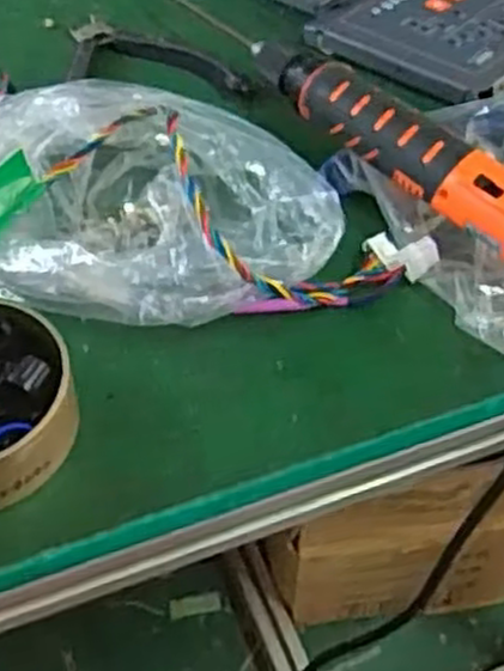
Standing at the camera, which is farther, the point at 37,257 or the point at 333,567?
the point at 333,567

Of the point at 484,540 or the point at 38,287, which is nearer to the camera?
the point at 38,287

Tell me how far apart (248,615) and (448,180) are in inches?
28.27

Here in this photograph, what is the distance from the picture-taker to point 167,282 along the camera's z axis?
451 mm

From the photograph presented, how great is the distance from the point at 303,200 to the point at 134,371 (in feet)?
0.452

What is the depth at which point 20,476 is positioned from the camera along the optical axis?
39.8 centimetres

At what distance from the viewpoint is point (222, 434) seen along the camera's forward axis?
1.425 ft

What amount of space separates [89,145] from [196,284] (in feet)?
0.455

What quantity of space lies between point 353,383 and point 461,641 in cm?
75.4

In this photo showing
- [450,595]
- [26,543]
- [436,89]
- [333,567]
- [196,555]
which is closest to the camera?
[26,543]

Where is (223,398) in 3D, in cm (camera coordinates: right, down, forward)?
(-1.4, 3.1, 44.7)

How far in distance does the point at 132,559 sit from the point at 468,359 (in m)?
0.197

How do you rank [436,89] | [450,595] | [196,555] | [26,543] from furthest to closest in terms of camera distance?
[450,595] → [436,89] → [196,555] → [26,543]

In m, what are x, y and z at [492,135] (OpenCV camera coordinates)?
(0.151, -0.126, 0.556)

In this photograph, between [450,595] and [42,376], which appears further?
[450,595]

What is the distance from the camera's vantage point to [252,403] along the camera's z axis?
1.461ft

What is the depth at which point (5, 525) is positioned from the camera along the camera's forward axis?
40.5 centimetres

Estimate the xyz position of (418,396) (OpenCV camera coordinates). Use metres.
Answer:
(0.083, 0.030, 0.454)

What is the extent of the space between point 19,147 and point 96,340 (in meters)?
0.126

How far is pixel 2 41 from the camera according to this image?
0.653 m

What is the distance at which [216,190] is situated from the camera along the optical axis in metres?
0.542

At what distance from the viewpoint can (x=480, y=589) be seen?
1.061 meters

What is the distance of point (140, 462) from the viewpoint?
42.5 centimetres
